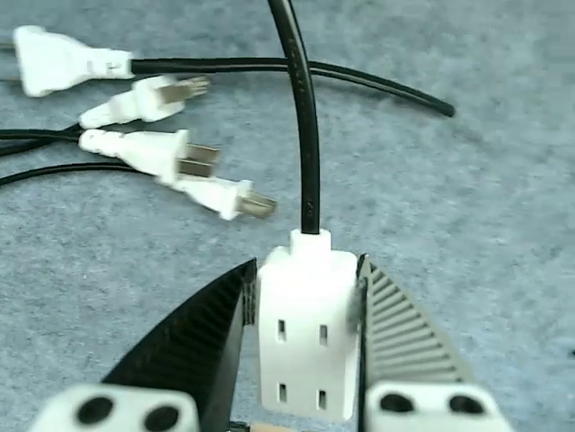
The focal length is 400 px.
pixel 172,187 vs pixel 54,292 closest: pixel 172,187
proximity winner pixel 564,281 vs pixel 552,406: pixel 564,281
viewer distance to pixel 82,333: 23.0 cm
